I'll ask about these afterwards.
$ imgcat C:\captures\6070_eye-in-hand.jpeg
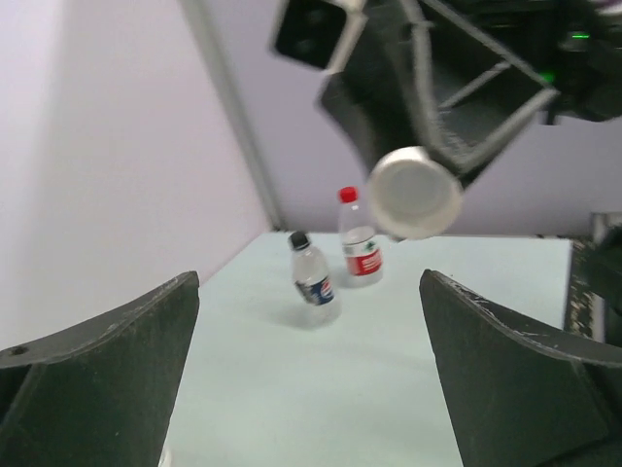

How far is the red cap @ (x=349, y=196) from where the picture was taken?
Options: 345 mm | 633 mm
633 mm
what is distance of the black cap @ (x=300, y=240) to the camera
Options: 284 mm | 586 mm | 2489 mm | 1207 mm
586 mm
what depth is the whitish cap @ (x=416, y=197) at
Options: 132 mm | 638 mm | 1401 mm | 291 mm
132 mm
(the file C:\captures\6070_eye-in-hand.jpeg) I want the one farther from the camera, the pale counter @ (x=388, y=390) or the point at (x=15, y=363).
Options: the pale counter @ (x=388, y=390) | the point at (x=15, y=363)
the pale counter @ (x=388, y=390)
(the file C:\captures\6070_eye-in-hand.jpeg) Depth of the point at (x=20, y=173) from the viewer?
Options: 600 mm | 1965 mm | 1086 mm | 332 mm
600 mm
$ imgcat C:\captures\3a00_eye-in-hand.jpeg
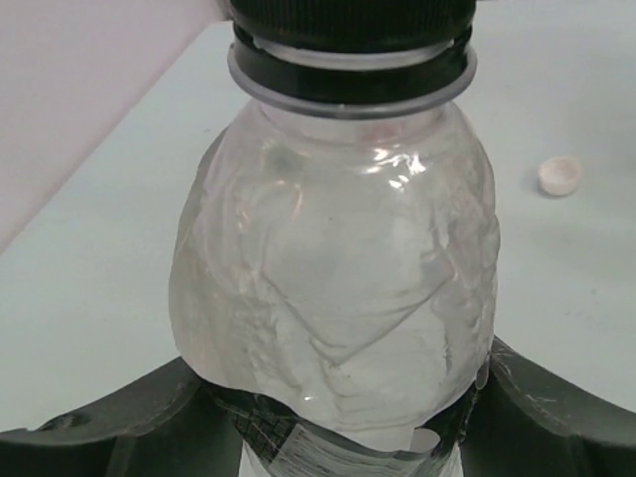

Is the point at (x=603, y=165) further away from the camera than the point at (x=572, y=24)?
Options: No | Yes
No
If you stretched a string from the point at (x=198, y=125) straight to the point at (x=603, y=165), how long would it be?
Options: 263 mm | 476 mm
476 mm
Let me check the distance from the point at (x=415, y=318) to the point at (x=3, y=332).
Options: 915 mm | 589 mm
589 mm
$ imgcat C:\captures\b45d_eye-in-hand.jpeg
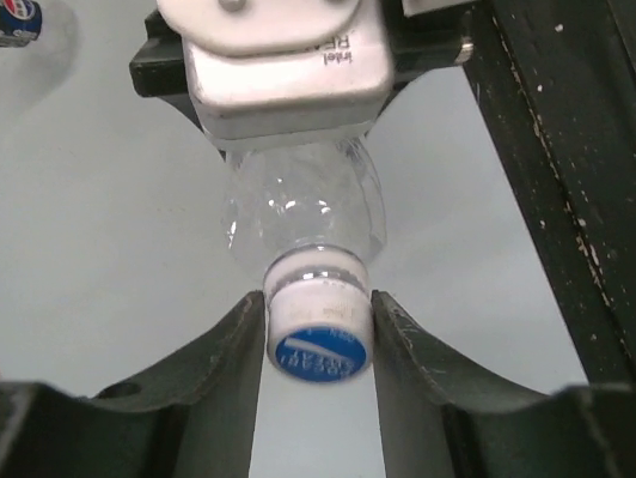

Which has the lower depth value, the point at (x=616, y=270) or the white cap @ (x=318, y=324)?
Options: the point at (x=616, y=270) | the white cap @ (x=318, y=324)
the white cap @ (x=318, y=324)
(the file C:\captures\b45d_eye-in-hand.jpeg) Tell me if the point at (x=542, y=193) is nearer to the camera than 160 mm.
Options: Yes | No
No
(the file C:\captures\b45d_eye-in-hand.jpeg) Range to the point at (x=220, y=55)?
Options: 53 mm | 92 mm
92 mm
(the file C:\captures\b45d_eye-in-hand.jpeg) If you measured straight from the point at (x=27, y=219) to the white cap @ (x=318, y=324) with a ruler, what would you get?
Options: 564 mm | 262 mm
564 mm
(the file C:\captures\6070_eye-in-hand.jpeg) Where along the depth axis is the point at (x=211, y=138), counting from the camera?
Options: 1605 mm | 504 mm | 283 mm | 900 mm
900 mm
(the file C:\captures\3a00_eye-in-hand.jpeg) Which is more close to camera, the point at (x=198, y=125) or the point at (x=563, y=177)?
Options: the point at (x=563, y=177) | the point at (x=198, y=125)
the point at (x=563, y=177)
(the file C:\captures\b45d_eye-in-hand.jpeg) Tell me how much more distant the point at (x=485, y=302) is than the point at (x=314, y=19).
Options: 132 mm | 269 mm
269 mm
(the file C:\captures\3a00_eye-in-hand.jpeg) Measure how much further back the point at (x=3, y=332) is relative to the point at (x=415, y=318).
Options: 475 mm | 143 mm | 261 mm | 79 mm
475 mm
